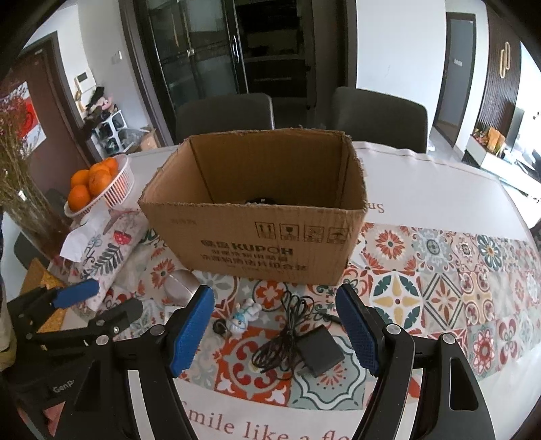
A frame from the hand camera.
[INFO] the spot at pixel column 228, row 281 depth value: 11.7 inches
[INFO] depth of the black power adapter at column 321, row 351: 7.9 inches
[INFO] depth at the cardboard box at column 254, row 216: 7.0 inches
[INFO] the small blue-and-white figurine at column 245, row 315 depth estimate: 9.6 inches
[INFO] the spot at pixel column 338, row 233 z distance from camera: 7.0 inches
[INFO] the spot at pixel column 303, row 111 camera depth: 94.0 inches
